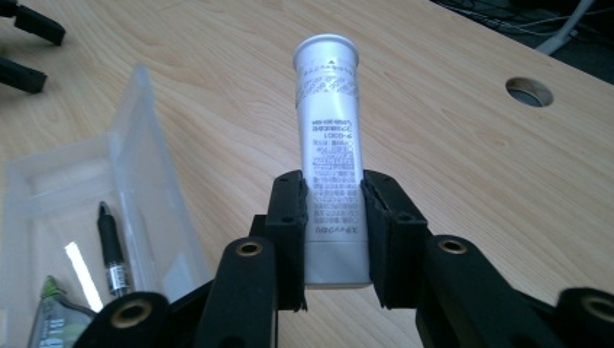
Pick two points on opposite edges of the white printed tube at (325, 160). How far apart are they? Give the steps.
Physical size ≈ 1.8 cm
Opposite edges: (303, 162), (361, 159)
Size in the image = √((361 - 303)² + (162 - 159)²) = 58 px
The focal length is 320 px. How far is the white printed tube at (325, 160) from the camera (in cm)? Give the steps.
Depth = focal length · physical size / size in the image = 320 · 1.8 / 58 = 9.9 cm
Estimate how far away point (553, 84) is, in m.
0.35
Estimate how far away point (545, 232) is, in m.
0.24
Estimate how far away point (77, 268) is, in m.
0.21
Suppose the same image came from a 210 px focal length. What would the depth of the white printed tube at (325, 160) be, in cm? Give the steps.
Depth = focal length · physical size / size in the image = 210 · 1.8 / 58 = 6.5 cm
